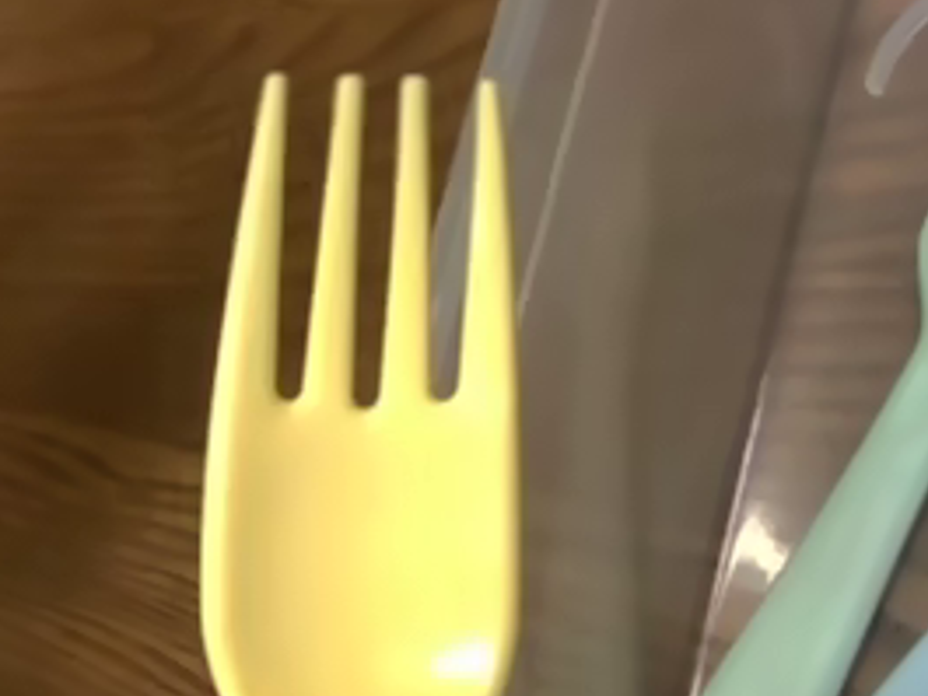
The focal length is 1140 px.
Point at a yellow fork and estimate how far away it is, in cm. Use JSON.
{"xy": [355, 491], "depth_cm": 9.5}
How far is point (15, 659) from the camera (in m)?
0.311
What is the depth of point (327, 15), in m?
0.308
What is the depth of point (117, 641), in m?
0.293
